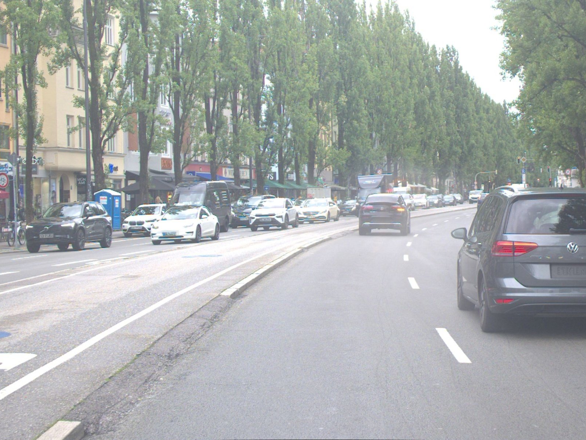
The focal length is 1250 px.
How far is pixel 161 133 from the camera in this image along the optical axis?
78.7 metres

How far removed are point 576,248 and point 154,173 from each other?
215ft

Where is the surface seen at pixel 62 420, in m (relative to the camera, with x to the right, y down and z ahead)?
(-1.47, 1.27, 8.01)

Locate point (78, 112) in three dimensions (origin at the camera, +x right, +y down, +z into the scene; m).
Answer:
(-13.31, -6.60, 78.07)

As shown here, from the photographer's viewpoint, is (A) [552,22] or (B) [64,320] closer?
(B) [64,320]

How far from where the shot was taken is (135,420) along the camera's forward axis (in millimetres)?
8547

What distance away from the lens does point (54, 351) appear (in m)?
11.8

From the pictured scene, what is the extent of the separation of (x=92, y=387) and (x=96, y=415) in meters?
1.11

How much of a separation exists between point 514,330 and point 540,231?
4.01 ft

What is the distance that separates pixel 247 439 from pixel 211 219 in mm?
41064

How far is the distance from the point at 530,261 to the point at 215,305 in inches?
191

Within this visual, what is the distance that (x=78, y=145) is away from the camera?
255 ft

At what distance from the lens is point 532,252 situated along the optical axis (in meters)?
13.1

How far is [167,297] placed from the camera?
17.6 metres

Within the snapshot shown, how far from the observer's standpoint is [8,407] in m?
8.56

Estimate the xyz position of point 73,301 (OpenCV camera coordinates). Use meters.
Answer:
(-2.98, 1.10, 17.08)

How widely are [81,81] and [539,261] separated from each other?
225 ft

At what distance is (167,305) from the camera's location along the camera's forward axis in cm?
1628

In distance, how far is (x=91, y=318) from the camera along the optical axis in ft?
48.5

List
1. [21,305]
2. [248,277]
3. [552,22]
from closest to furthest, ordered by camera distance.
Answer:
[21,305] < [248,277] < [552,22]

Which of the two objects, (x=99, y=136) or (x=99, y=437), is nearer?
(x=99, y=437)

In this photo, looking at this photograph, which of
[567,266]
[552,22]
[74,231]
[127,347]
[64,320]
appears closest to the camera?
[127,347]

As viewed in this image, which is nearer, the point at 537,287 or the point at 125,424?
the point at 125,424
